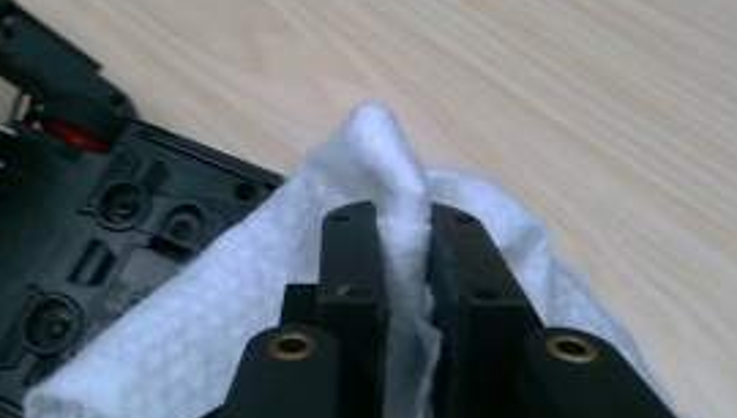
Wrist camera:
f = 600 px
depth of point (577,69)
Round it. Around 21 centimetres
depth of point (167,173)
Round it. Around 13 centimetres
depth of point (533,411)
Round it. Around 6 centimetres
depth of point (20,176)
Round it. Around 13 centimetres
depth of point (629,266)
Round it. Around 16 centimetres
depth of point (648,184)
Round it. Around 18 centimetres
